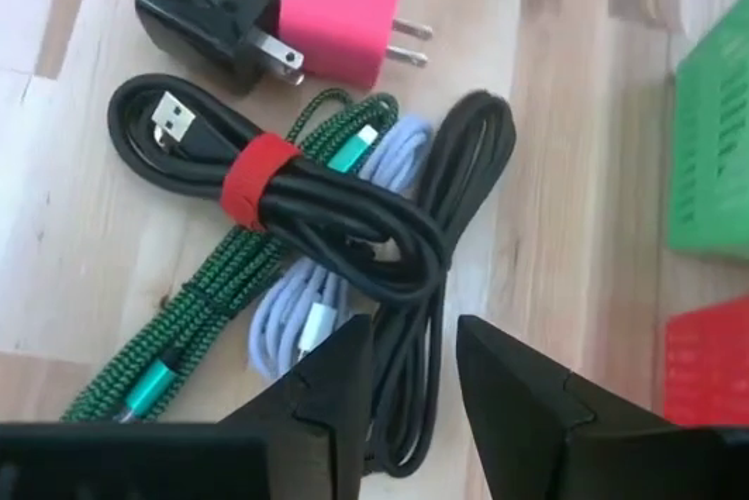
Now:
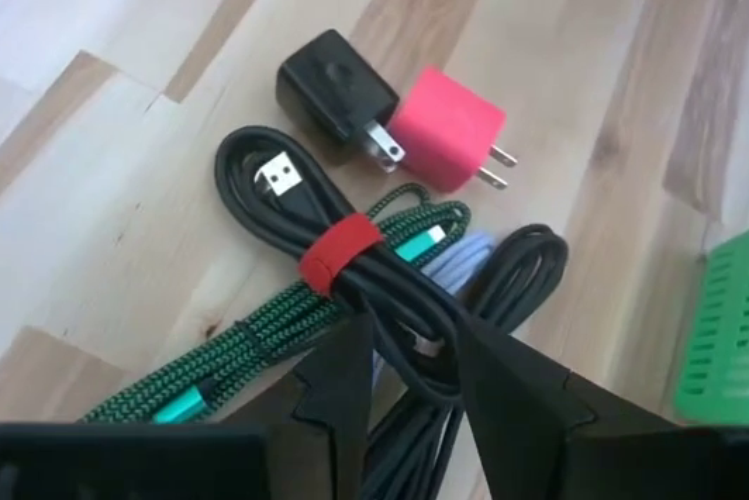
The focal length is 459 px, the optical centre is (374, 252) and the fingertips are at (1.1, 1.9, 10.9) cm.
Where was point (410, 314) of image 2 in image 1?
[354, 225]
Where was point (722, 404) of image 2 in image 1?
[714, 225]
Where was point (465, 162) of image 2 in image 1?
[371, 46]
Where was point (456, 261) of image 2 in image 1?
[391, 154]
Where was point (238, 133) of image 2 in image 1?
[121, 89]
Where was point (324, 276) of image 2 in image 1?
[248, 209]
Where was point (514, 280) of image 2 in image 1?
[463, 158]
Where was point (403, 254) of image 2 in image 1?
[337, 166]
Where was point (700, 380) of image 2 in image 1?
[689, 206]
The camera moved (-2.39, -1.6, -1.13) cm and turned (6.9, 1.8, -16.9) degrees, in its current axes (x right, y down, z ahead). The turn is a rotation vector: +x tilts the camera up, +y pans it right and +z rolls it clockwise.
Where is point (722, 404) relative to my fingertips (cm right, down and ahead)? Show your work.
In image 1: (714, 225)
Lens distortion: small
Corrected for the turn = (714, 225) rotated by (-6.9, -1.8, 16.9) degrees = (682, 377)
Shift in x = 682 − 722 = -40 px
Pixels from centre = 682 − 374 = 308 px
Depth = (focal length × move right − pixels from centre × move ahead) / shift = (459 × (-2.39) − 308 × (-1.13)) / (-40) = (-1097.01 − (-348.04)) / (-40) = -748.97 / (-40) = 18.7 cm
Right of the camera ≈ 14.4 cm
Down from the camera ≈ 6.3 cm
From the fingertips = (right, down, depth) − fingertips = (14.4, 6.3, 18.7) − (1.1, 1.9, 10.9) = (13.3, 4.4, 7.8) cm
Between the fingers? no
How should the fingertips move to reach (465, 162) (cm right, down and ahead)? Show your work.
In image 1: (371, 46)
Lens distortion: small
Corrected for the turn = (371, 46) rotated by (-6.9, -1.8, 16.9) degrees = (407, 114)
Shift in x = 407 − 465 = -58 px
Pixels from centre = 407 − 374 = 33 px
Depth = (focal length × move right − pixels from centre × move ahead) / shift = (459 × (-2.39) − 33 × (-1.13)) / (-58) = (-1097.01 − (-37.29)) / (-58) = -1059.72 / (-58) = 18.3 cm
Right of the camera = (x − centre x) × depth / focal length = (465 − 374) × 18.3 / 459 = 3.6 cm
Down from the camera = (y − centre y) × depth / focal length = (162 − 252) × 18.3 / 459 = -3.6 cm
From the fingertips = (right, down, depth) − fingertips = (3.6, -3.6, 18.3) − (1.1, 1.9, 10.9) = (2.5, -5.5, 7.4) cm
Between the fingers? no
